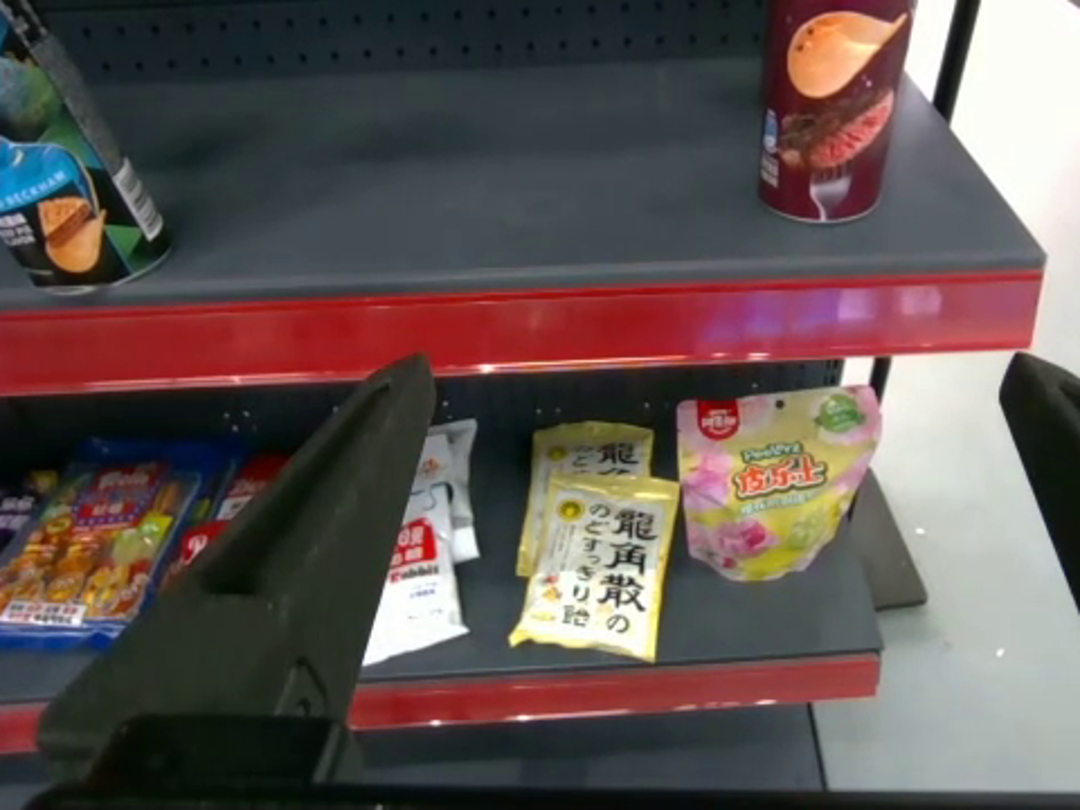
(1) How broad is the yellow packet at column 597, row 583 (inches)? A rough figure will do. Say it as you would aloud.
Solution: five inches
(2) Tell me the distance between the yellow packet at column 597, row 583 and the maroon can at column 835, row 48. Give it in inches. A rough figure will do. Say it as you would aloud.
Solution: twenty-one inches
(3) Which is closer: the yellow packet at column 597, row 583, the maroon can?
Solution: the maroon can
